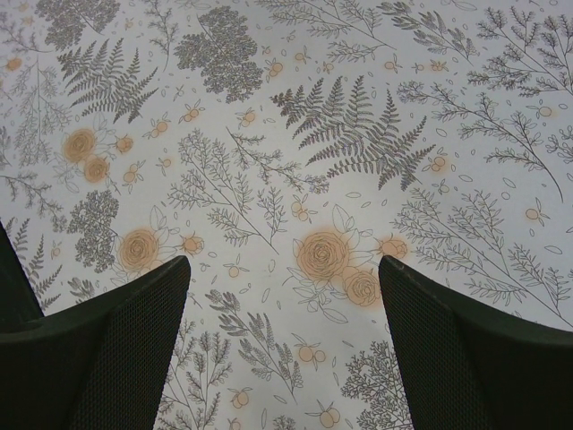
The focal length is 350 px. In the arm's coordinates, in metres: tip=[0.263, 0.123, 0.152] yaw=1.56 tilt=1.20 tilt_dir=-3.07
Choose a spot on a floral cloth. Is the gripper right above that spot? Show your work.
Floral cloth: pixel (295, 135)
Spot straight below the gripper: (320, 297)
Gap right in the image ~ -0.019 m
Gap up in the image ~ 0.147 m
Image right, in the arm's axes = (cos(yaw), sin(yaw)) = (cos(1.56), sin(1.56)) = (0.011, 1.000)
Image up, in the arm's axes = (-sin(yaw), cos(yaw)) = (-1.000, 0.011)
Move = gap right * image right + gap up * image up = -0.019 * (0.011, 1.000) + 0.147 * (-1.000, 0.011) = (-0.147, -0.017) m
New position = tip + move = (0.263, 0.123) + (-0.147, -0.017) = (0.116, 0.106) m
Length of the move = sqrt((-0.147)**2 + (-0.017)**2) = 0.148 m
Lined up (within 0.02 m)? 0.148 >= 0.02, so no
